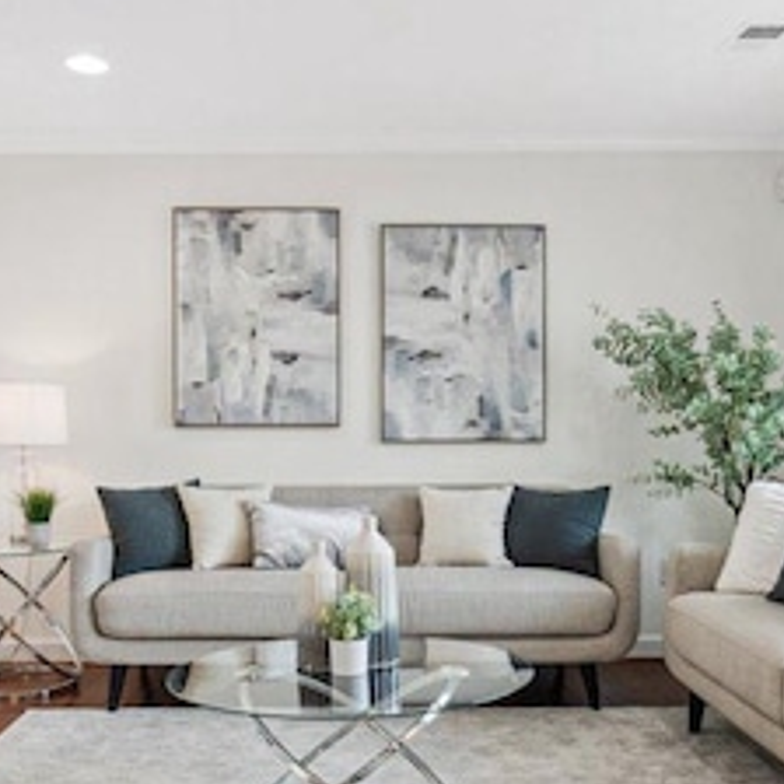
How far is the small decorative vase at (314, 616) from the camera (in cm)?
289.8
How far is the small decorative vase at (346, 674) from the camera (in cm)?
280.7
